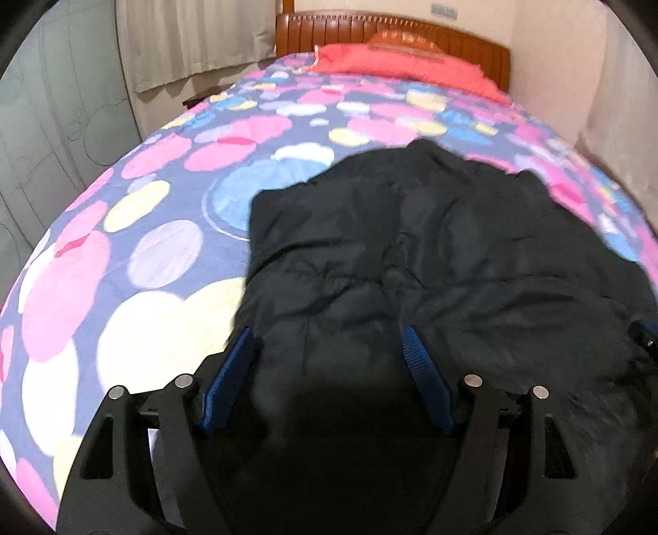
Checking: how far is the black puffy jacket at x=432, y=254 from my camera right now? Give it in inches.
Answer:
6.3 inches
Checking: how far is the red pillow at x=395, y=61 from my camera right now? Give it in inches.
Answer:
32.2 inches
Checking: how far is point x=276, y=327 from my camera right now? Give it in inches.
Answer:
5.1 inches
Checking: how far is point x=252, y=80 from my camera right now? Give it in inches.
Answer:
30.7 inches
Checking: how far is the bedspread at x=135, y=231 from my camera right now? Give it in inches.
Answer:
8.2 inches
Checking: how far is point x=344, y=421 from my camera right now? Give it in inches.
Answer:
3.8 inches
Which is nearer to the camera, would you say: point x=198, y=400 or point x=470, y=110?
Answer:
point x=198, y=400
